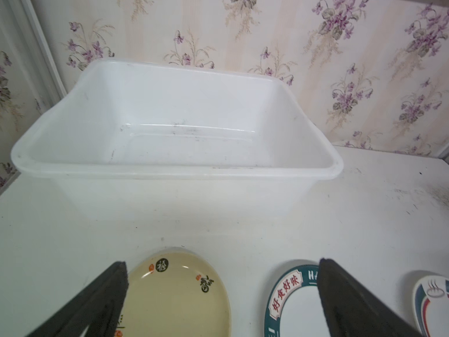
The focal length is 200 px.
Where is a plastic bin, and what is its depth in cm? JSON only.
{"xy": [224, 146], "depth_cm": 49.9}
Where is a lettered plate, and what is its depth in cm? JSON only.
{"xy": [176, 301], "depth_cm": 26.1}
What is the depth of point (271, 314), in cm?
25.8
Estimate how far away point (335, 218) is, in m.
0.398
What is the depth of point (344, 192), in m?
0.457
